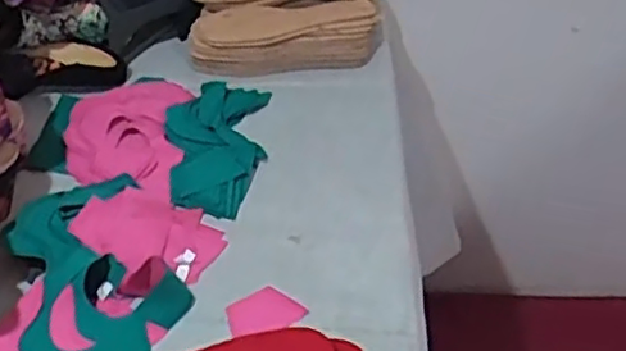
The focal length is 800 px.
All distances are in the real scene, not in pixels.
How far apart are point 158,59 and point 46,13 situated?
0.17 m

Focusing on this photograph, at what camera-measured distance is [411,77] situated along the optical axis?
1.23 meters

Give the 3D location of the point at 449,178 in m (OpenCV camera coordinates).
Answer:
(0.230, 0.004, 1.408)

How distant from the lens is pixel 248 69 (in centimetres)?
108.3

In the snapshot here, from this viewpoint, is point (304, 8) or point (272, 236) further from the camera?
point (304, 8)

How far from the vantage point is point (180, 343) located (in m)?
0.79

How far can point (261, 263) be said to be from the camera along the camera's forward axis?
87.0 centimetres

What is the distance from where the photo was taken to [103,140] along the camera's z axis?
39.33 inches

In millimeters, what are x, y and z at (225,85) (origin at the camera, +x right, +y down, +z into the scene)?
(-120, -123, 1080)

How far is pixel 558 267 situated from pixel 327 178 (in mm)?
817

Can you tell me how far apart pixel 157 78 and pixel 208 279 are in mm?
363

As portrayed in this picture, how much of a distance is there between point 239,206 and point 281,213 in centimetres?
5.1

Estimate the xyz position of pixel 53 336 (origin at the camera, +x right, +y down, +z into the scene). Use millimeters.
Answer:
(-263, 164, 794)

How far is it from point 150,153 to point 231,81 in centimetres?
17.1

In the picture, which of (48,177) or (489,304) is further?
(489,304)

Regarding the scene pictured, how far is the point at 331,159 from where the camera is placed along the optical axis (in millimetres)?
986

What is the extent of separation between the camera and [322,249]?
891 mm

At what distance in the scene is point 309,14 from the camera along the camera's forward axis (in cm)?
107.8

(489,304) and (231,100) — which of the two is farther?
(489,304)

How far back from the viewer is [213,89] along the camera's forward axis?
3.545ft

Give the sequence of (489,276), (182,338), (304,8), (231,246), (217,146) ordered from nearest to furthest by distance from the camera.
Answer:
(182,338) < (231,246) < (217,146) < (304,8) < (489,276)

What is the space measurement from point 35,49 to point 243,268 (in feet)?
1.50

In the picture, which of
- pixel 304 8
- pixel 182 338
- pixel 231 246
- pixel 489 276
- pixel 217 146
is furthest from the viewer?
pixel 489 276
